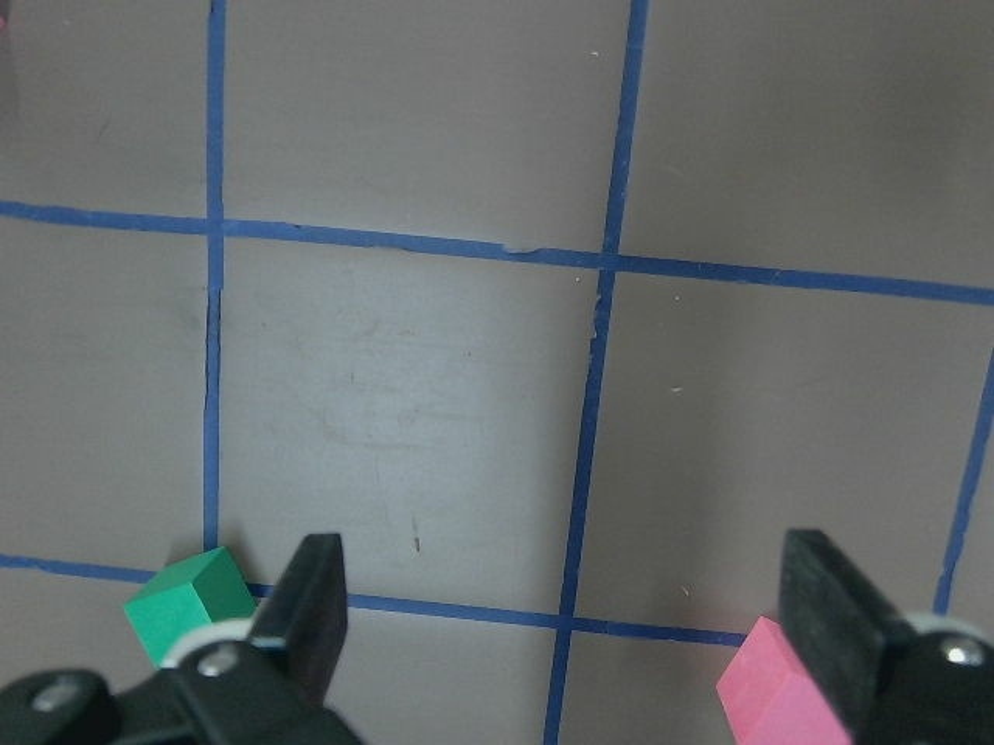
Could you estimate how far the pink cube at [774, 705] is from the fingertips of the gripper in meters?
About 0.318 metres.
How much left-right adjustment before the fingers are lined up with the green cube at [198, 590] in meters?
0.199 metres to the left.
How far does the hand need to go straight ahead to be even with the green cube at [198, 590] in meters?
About 0.237 metres.
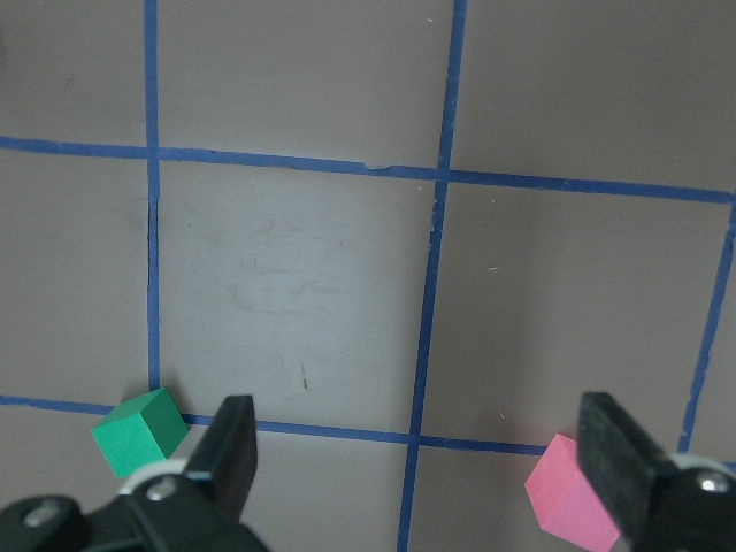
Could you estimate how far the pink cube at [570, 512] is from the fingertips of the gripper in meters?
About 0.323 metres.
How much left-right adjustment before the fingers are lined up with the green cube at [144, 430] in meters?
0.204 metres to the left.
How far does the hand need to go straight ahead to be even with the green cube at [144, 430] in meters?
About 0.243 metres.
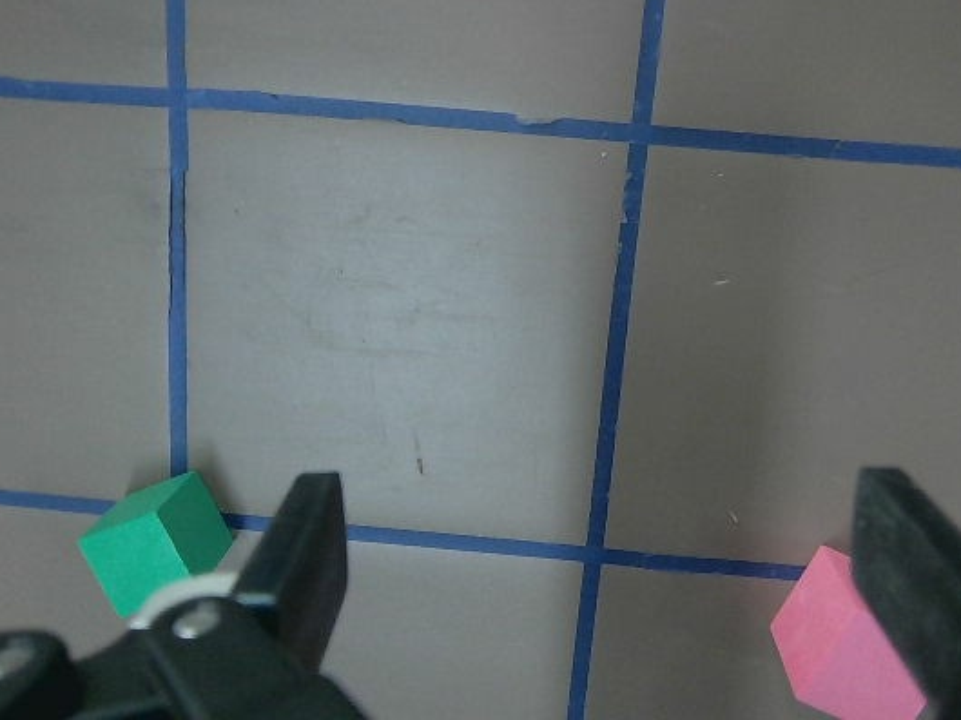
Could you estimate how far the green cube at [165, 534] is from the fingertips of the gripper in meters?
About 0.341 metres.
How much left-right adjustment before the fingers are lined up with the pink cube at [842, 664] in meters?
0.130 metres to the right.
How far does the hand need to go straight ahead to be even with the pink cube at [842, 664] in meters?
About 0.216 metres.
